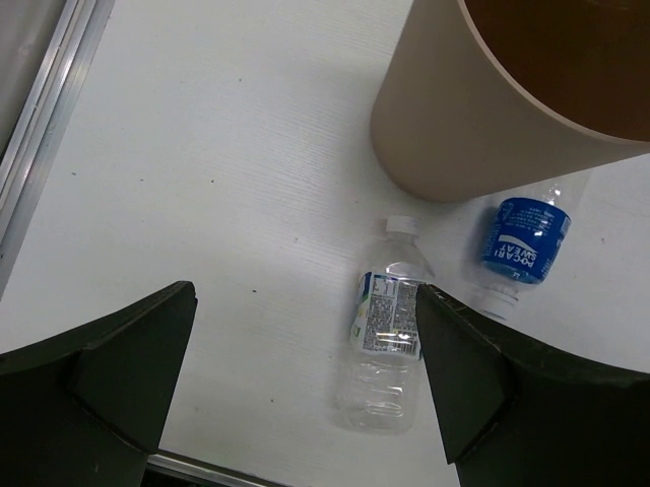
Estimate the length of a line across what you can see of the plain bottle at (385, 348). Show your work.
Real size ≈ 20.6 cm
Edges: (371, 429), (410, 218)
Size in the image = √((410 - 371)² + (429 - 218)²) = 215 px
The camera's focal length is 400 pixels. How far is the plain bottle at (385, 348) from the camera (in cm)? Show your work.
Depth = focal length × real size / size in the image = 400 × 20.6 / 215 = 38.3 cm
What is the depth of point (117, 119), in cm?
40.4
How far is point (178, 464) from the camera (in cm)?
38.8
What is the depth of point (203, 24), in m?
0.416
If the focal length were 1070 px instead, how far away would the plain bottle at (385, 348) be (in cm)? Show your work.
Depth = focal length × real size / size in the image = 1070 × 20.6 / 215 = 102.5 cm
